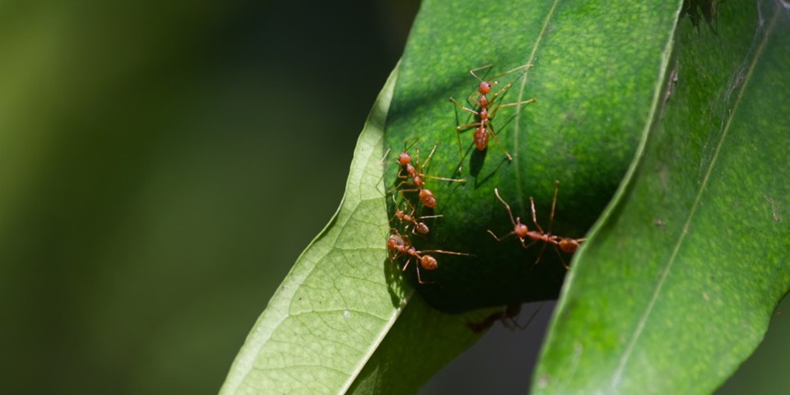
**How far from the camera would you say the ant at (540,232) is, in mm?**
approx. 159mm

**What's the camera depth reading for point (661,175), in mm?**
approx. 143mm

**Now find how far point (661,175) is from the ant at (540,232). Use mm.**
approx. 20mm

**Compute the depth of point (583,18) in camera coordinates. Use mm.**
approx. 162mm

